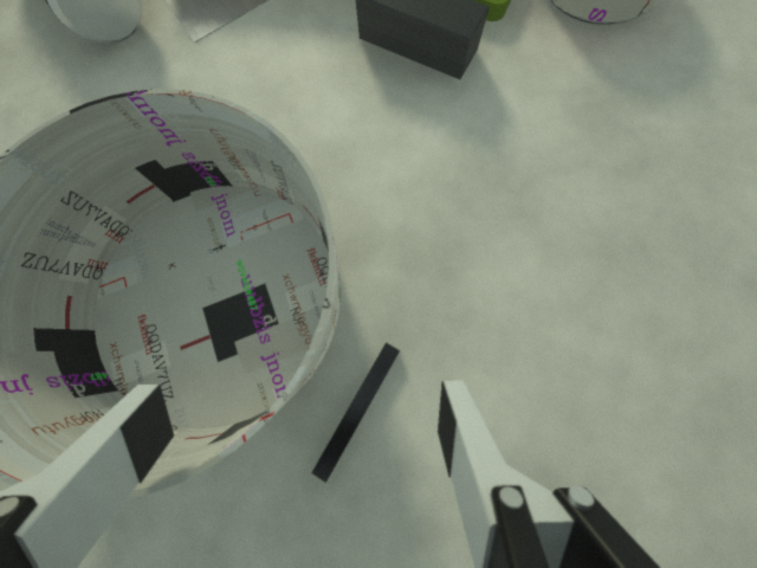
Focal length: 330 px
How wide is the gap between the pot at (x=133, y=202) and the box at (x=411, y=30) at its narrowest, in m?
About 0.12 m.
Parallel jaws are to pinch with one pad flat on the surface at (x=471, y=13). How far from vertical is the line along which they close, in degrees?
About 0°.
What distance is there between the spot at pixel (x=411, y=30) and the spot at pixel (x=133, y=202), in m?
About 0.20 m.
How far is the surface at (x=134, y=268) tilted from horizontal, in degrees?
About 0°.
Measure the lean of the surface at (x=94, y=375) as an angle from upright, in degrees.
About 7°.
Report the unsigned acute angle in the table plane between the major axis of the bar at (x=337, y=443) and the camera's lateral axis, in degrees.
About 60°.
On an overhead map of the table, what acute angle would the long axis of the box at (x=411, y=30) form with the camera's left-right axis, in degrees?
About 28°.
